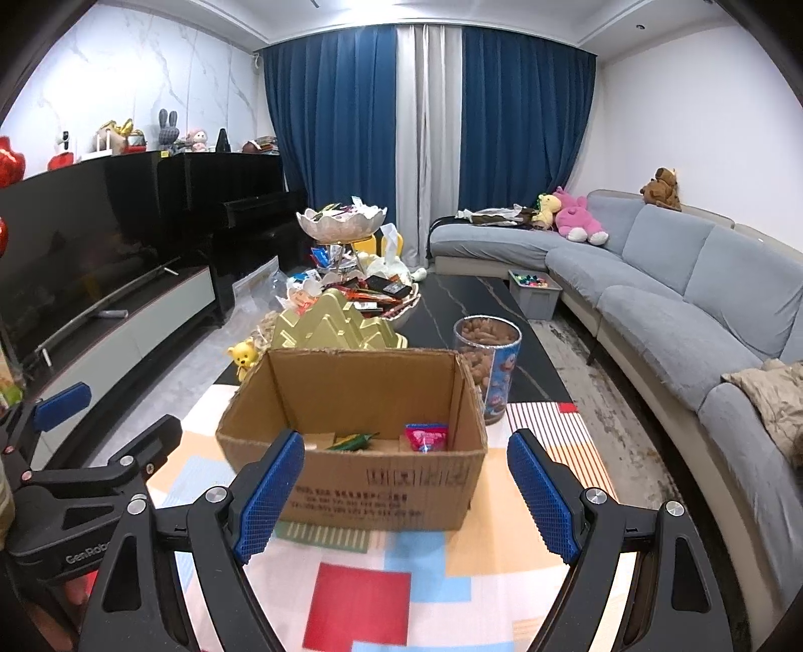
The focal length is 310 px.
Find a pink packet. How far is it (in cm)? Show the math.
Position in the image: (427, 437)
Edges: (406, 438), (446, 438)
Size in the image = 446 - 406 = 40 px
True size ~ 5.1 cm
Depth = focal length * true size / size in the image = 310 * 5.1 / 40 = 39.5 cm
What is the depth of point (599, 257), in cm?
153.6
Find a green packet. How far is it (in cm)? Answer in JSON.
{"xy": [354, 442], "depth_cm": 36.5}
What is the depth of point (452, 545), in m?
0.286
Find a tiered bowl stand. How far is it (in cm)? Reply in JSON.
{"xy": [340, 226], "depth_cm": 56.6}
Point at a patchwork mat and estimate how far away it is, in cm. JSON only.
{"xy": [362, 602], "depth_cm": 22.5}
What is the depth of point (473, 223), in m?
2.004
